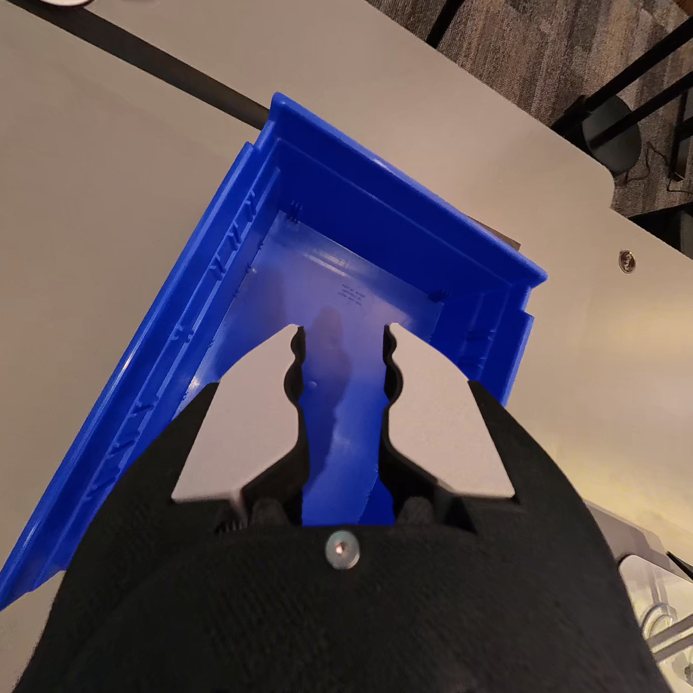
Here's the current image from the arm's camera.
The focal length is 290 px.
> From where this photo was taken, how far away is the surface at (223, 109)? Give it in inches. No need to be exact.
10 inches
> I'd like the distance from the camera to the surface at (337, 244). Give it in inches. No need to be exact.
11 inches
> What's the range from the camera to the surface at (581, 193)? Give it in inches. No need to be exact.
14 inches
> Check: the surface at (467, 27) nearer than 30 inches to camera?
no
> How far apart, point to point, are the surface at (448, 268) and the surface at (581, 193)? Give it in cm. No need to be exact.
27 centimetres
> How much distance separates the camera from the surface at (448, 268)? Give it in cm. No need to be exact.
24 centimetres
